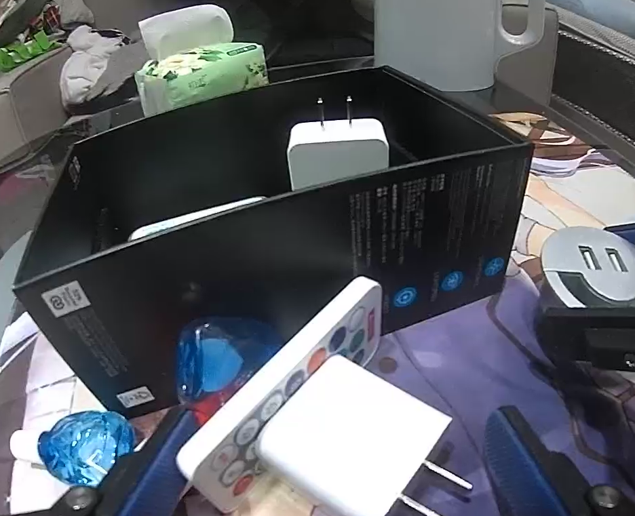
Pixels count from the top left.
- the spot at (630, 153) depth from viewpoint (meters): 0.741
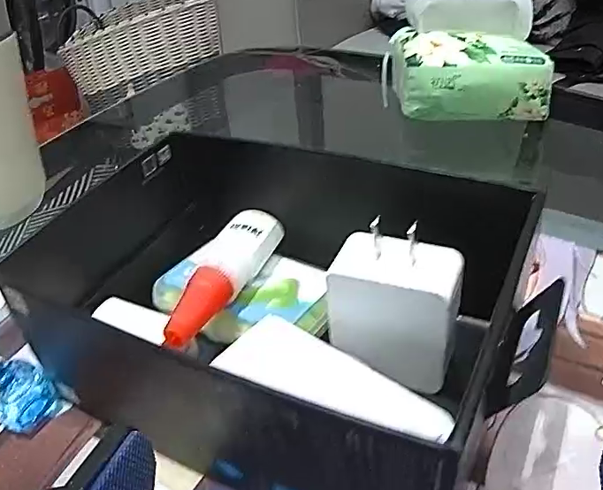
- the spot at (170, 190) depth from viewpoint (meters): 0.264
